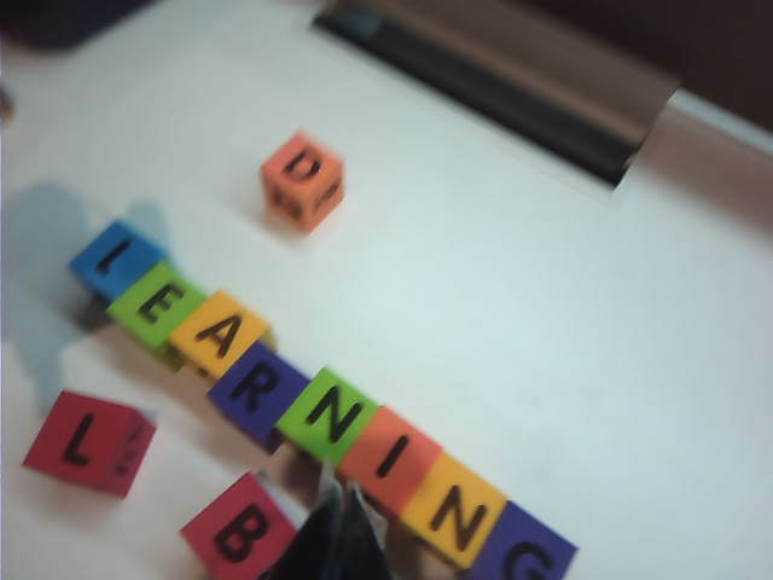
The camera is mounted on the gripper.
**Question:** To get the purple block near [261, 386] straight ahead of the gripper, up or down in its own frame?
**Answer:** down

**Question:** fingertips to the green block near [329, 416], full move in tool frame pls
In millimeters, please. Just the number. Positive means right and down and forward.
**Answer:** (-38, 182, 205)

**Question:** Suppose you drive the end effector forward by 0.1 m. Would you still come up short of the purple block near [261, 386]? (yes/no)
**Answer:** Yes

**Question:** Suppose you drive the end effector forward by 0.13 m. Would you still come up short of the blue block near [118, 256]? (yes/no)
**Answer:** Yes

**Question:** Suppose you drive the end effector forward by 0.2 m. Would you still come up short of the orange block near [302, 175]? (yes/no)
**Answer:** Yes

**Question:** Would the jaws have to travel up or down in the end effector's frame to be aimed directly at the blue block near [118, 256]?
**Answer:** down

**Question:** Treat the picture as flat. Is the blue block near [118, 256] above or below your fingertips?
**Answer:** Above

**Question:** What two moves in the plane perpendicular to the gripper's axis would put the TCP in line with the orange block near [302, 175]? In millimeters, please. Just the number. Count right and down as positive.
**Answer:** (-74, 77)

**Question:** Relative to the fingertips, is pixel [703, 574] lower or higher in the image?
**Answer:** Lower

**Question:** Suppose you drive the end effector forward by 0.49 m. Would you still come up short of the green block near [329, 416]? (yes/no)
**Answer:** No

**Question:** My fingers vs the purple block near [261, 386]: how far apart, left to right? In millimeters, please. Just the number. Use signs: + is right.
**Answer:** -85

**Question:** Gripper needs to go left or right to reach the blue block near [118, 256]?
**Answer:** left

